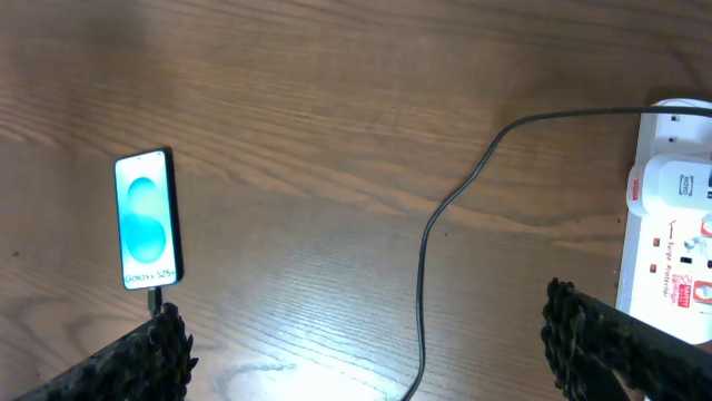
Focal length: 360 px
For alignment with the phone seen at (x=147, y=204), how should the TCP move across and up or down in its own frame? left: 24.1 centimeters, down: 10.9 centimeters
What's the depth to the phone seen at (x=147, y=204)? around 41.9 centimeters
